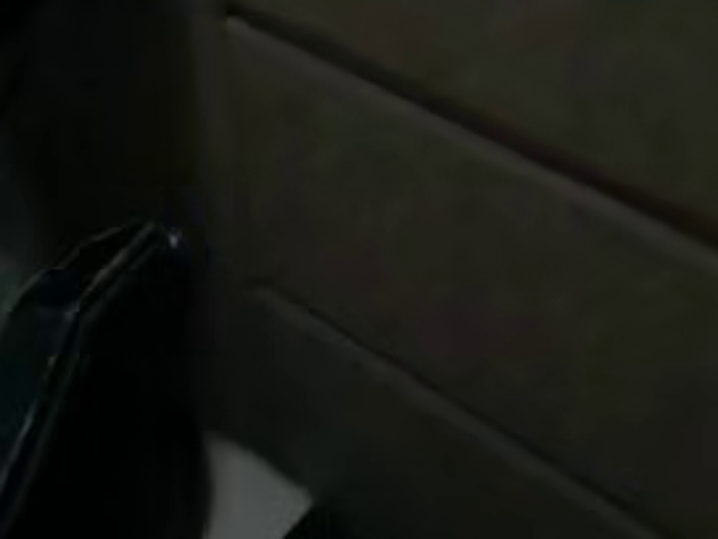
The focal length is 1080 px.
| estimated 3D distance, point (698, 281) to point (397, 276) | 21 cm |
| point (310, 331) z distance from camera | 78 cm |
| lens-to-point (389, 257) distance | 65 cm |
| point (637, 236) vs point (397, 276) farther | point (397, 276) |
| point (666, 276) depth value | 50 cm |
